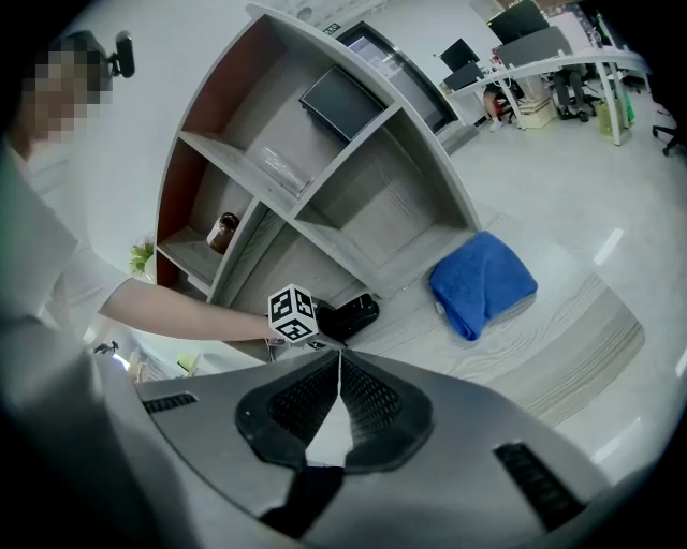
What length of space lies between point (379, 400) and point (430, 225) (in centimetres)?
43.9

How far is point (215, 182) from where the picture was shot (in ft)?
1.07

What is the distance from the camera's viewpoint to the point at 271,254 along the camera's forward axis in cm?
46.5

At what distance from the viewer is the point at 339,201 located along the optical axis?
37.4cm

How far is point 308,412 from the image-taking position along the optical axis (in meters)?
0.07

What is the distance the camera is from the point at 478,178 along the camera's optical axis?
0.29m

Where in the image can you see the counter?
(558,323)

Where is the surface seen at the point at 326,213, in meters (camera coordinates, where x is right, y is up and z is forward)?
(-0.043, 0.149, 0.393)

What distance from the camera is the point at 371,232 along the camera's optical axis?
420 mm

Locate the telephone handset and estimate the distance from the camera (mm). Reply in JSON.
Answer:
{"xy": [353, 316], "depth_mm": 345}

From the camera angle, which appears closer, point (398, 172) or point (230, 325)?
point (230, 325)

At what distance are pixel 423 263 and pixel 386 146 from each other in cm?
27.4

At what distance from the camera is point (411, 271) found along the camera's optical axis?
0.36 metres

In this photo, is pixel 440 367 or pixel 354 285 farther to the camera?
pixel 354 285

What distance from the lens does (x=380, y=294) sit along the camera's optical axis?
1.204 feet

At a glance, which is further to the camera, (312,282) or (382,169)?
(312,282)

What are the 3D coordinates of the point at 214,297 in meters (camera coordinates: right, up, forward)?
(-0.394, -0.074, 0.413)

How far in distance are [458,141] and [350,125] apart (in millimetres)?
337

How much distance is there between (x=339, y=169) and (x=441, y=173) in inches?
8.40
